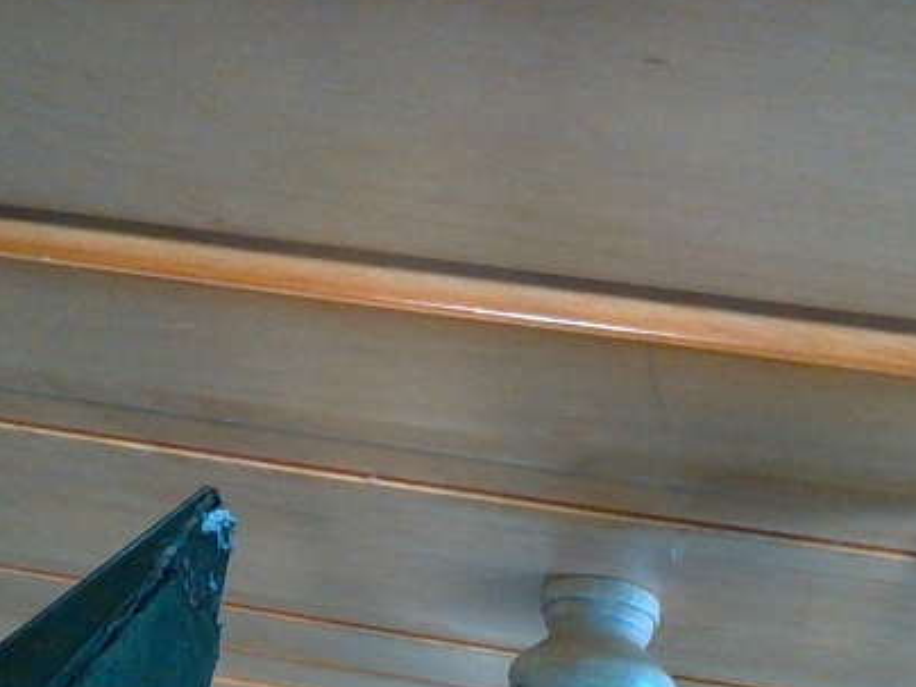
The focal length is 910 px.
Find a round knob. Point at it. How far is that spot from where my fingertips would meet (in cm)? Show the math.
Where the fingertips would meet: at (576, 508), depth ~ 10.0 cm
Round knob: at (590, 681), depth ~ 12.3 cm
Forward = object depth - fingertip depth = 12.3 - 10.0 = 2.3 cm
Right of the fingertips ~ 0.4 cm
Down from the fingertips ~ 2.9 cm
Straight-line distance = sqrt(forward**2 + right**2 + down**2) = sqrt(2.3**2 + 0.4**2 + 2.9**2) = 3.7 cm
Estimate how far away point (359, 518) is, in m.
0.128
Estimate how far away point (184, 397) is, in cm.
10.7
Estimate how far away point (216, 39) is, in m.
0.064
